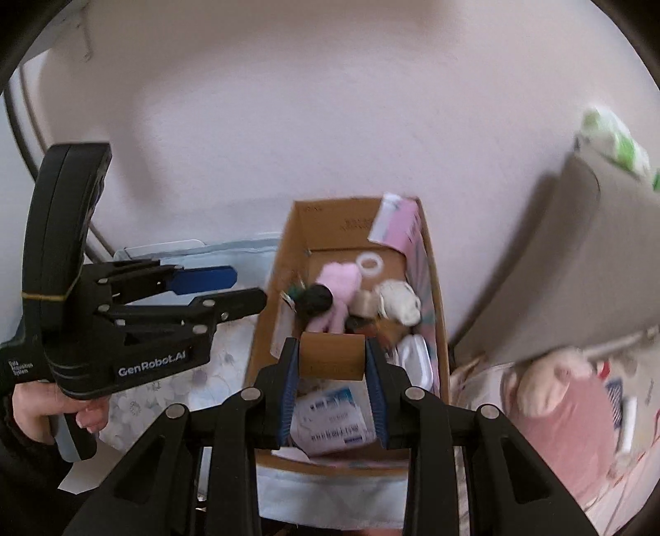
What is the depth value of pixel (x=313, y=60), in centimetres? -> It's about 19 centimetres away.
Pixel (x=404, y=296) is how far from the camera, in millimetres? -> Maybe 277 millimetres.
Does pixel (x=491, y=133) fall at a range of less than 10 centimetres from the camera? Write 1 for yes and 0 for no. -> 0
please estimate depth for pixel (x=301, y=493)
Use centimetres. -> Maybe 20 centimetres.
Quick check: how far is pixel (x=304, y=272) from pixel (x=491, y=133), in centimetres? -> Approximately 31 centimetres.
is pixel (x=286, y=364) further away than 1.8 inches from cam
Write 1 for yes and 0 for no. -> 1
